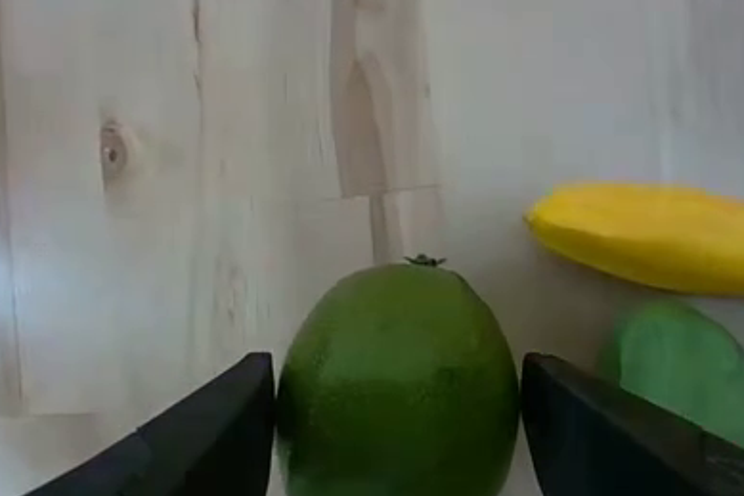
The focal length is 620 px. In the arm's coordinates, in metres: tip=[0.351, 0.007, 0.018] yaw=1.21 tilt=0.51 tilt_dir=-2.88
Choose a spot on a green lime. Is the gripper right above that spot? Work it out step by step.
Green lime: pixel (398, 412)
Going straight down, the gripper lands at: (401, 378)
Gap right in the image ~ 0.003 m
Gap up in the image ~ -0.003 m
Image right, in the arm's axes = (cos(yaw), sin(yaw)) = (cos(1.21), sin(1.21)) = (0.353, 0.936)
Image up, in the arm's axes = (-sin(yaw), cos(yaw)) = (-0.936, 0.353)
Move = gap right * image right + gap up * image up = 0.003 * (0.353, 0.936) + (-0.003) * (-0.936, 0.353) = (0.004, 0.002) m
New position = tip + move = (0.351, 0.007) + (0.004, 0.002) = (0.355, 0.009) m
Distance to move = sqrt(0.004**2 + 0.002**2) = 0.004 m
Lined up (within 0.02 m)? 0.004 < 0.02, so yes
